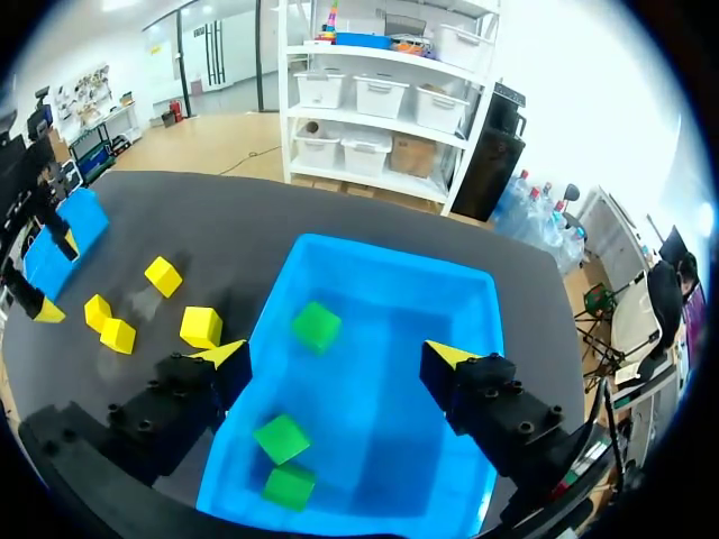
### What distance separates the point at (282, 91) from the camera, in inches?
41.9 inches

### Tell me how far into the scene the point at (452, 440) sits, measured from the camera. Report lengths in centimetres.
13.9 centimetres

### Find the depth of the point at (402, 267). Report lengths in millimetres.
185 millimetres

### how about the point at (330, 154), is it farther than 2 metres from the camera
No

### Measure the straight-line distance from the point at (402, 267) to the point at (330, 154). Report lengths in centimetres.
133.4 centimetres

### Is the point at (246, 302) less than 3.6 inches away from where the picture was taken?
No

